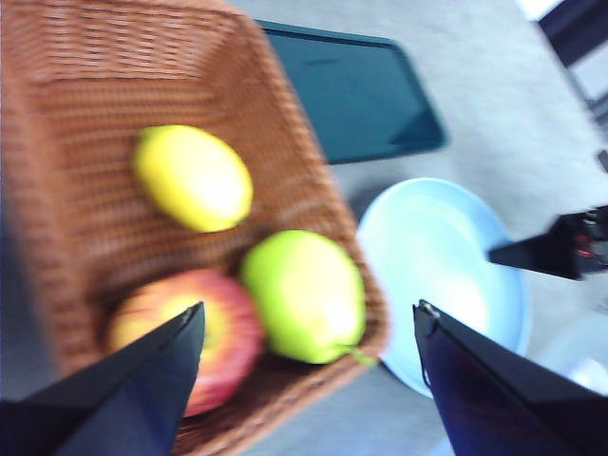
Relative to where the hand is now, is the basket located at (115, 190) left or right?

left

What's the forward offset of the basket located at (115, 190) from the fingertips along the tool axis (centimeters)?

17 centimeters

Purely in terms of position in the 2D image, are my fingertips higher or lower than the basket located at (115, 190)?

lower

